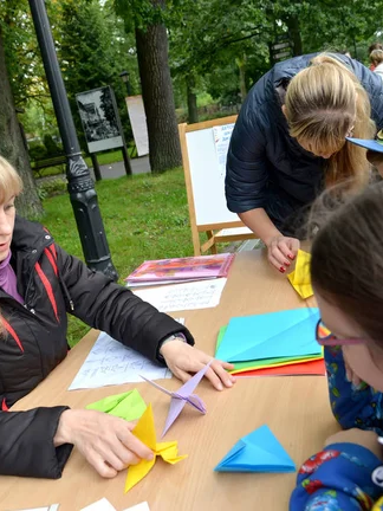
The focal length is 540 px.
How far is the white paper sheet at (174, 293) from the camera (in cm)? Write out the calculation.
Endpoints: (133, 292), (226, 280)
True span ≈ 36.6 cm
Apparent span = √((226 - 133)² + (292 - 280)²) = 94 px
Depth = focal length · true span / apparent span = 540 · 36.6 / 94 = 210.3 cm
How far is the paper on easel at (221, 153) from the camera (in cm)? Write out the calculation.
Endpoints: (232, 123), (222, 178)
True span ≈ 37.3 cm
Apparent span = √((232 - 222)² + (178 - 123)²) = 56 px
Depth = focal length · true span / apparent span = 540 · 37.3 / 56 = 359.7 cm
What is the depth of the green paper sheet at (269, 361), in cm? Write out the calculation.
Endpoints: (218, 332), (321, 358)
True span ≈ 28.2 cm
Apparent span = √((321 - 218)² + (358 - 332)²) = 106 px
Depth = focal length · true span / apparent span = 540 · 28.2 / 106 = 143.7 cm
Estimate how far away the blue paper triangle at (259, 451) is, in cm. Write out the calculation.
Endpoints: (213, 469), (296, 469)
True span ≈ 16.2 cm
Apparent span = 296 - 213 = 83 px
Depth = focal length · true span / apparent span = 540 · 16.2 / 83 = 105.4 cm
